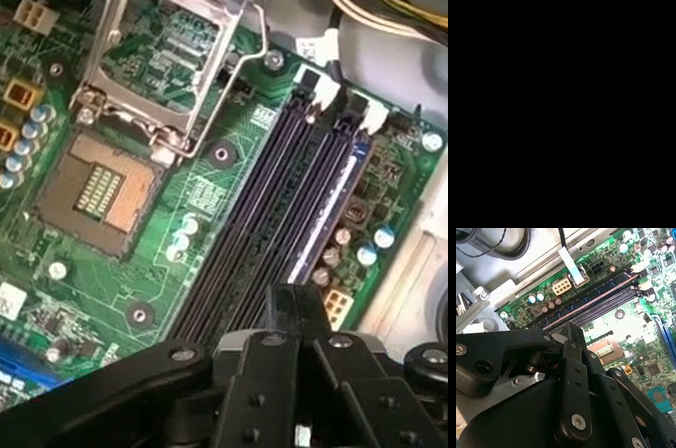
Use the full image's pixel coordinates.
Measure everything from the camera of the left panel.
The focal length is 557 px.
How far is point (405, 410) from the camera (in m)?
0.087
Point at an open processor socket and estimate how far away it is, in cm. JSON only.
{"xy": [103, 187], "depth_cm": 22.5}
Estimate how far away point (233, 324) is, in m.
0.223
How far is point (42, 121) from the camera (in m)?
0.218
